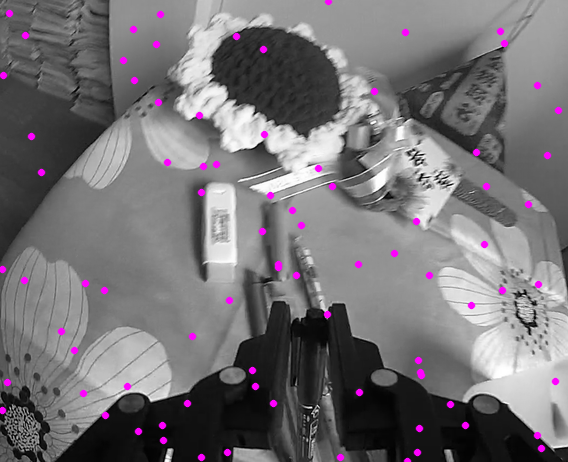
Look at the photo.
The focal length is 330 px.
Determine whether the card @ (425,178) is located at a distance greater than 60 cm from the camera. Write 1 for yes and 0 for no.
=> 0
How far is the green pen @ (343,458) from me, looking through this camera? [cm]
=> Approximately 17.9 cm.
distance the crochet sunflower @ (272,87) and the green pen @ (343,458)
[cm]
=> Approximately 28.1 cm.
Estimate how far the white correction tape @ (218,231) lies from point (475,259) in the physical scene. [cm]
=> Approximately 25.6 cm.
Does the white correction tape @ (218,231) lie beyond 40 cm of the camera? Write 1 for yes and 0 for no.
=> 0
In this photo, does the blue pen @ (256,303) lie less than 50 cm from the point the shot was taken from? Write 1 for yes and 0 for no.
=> 1
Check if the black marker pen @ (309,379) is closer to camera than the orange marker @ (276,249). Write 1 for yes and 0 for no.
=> 1
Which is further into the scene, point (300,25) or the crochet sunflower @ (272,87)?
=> Point (300,25).
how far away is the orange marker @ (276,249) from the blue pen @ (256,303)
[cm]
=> Approximately 4.4 cm.
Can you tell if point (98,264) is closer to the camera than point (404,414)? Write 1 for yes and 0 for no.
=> 0
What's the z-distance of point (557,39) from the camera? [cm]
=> Approximately 34.6 cm.
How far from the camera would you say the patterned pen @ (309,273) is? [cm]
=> Approximately 24.2 cm.
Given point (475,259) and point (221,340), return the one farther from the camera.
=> Point (475,259).
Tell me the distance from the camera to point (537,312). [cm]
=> Approximately 29.3 cm.
